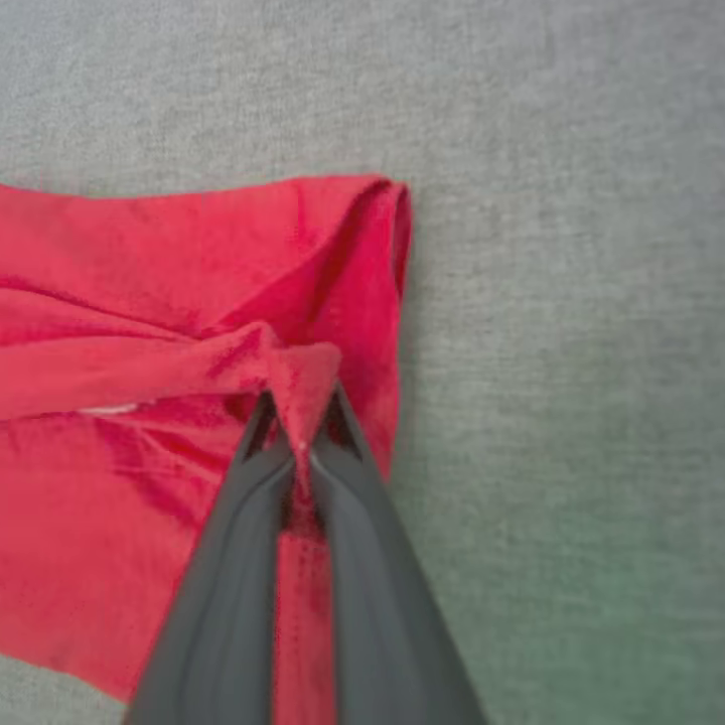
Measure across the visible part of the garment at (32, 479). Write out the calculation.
True size: about 14.9 cm
Endpoints: (32, 191), (32, 664)
Size in the image = 664 - 191 = 473 px
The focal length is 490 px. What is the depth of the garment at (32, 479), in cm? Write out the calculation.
Distance from the camera = focal length * true size / size in the image = 490 * 14.9 / 473 = 15.4 cm
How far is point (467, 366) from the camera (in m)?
0.108
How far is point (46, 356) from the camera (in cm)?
14.5
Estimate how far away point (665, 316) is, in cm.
9.6
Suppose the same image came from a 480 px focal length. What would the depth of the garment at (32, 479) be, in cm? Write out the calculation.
Distance from the camera = focal length * true size / size in the image = 480 * 14.9 / 473 = 15.1 cm
